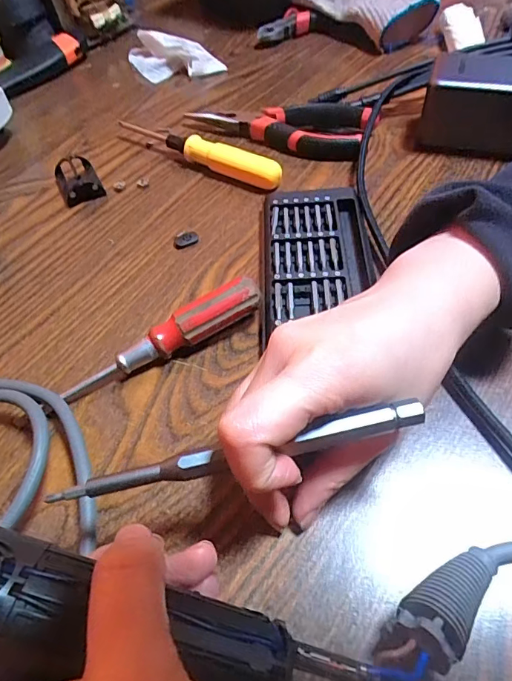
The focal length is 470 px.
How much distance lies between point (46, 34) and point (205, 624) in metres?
0.582

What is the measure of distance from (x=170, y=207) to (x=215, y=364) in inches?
5.75

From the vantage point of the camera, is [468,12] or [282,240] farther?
[468,12]

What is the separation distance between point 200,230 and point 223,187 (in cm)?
5.1

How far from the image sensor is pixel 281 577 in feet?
0.625

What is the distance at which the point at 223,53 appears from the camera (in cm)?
50.9

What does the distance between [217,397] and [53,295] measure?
13.3 centimetres

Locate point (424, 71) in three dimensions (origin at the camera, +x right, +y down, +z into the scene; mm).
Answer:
(134, -214, 371)

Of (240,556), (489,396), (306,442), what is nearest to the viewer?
(306,442)

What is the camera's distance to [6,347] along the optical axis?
27.1 cm

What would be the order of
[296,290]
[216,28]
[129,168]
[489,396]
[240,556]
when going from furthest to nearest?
[216,28] > [129,168] > [296,290] > [489,396] > [240,556]

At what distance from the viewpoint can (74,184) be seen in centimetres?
34.0

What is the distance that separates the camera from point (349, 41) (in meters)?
0.486

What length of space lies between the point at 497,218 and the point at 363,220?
0.368 feet

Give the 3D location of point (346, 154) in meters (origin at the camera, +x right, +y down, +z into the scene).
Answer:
(0.070, -0.144, 0.359)

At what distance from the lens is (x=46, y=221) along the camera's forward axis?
0.339 metres

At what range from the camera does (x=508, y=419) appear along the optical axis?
226mm

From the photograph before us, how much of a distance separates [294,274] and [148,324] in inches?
3.56

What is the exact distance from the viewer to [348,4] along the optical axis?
0.477 meters

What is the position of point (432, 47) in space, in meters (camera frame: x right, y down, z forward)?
(0.177, -0.294, 0.466)

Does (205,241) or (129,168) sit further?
(129,168)

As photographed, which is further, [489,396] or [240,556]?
[489,396]

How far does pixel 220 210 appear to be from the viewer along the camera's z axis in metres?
0.337
